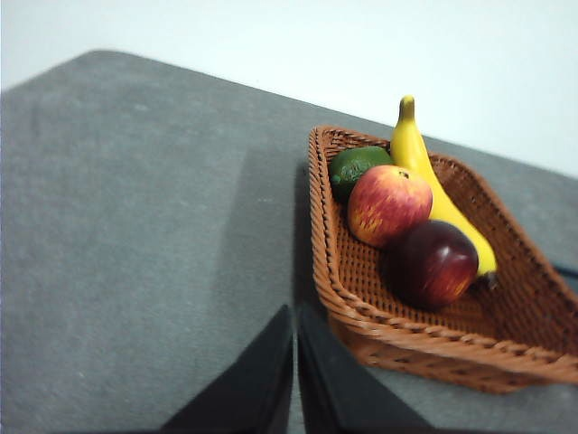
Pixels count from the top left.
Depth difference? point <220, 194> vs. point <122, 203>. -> 5.4 cm
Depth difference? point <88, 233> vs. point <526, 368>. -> 7.3 cm
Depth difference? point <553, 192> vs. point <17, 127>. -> 30.4 cm
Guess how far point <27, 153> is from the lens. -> 35.8 cm
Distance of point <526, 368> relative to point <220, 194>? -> 27.8 cm
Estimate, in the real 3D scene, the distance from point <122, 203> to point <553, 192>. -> 67.6 cm
